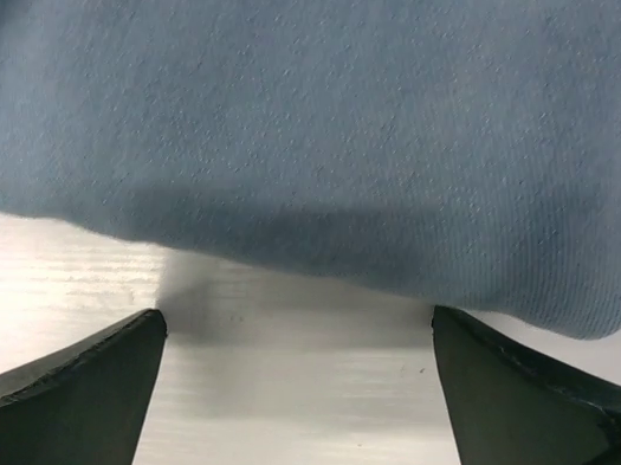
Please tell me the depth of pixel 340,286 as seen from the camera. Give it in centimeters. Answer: 14.6 centimeters
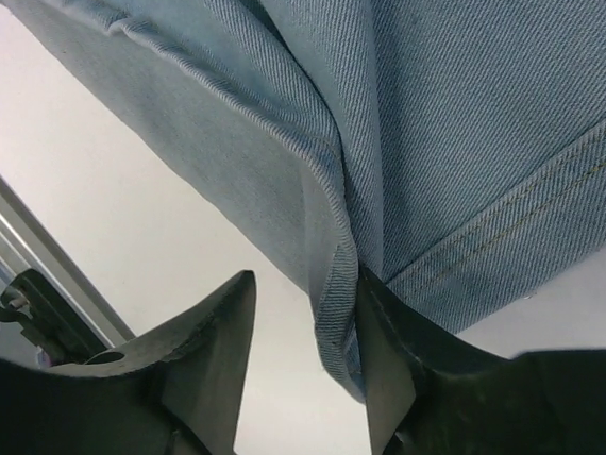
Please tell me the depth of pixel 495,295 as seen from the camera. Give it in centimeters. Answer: 14.0 centimeters
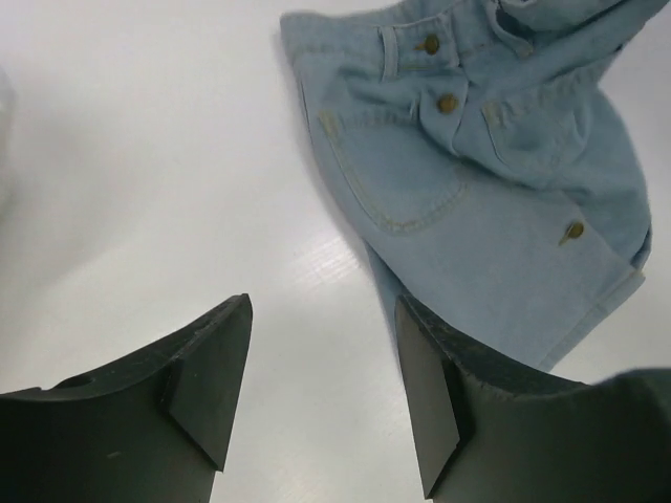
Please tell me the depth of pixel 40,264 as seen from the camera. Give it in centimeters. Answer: 29.3 centimeters
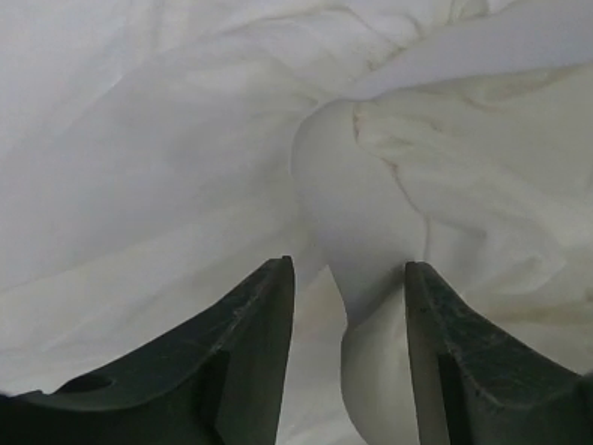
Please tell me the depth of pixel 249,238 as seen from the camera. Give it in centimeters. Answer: 20.0 centimeters
